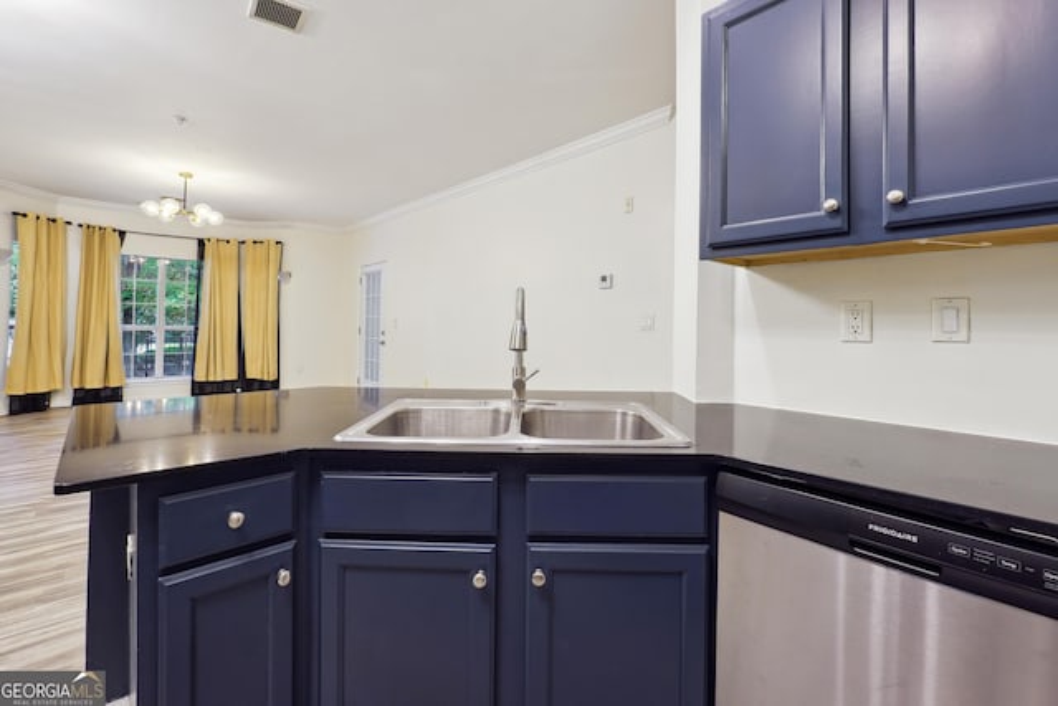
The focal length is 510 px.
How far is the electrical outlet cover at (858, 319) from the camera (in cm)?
147.0
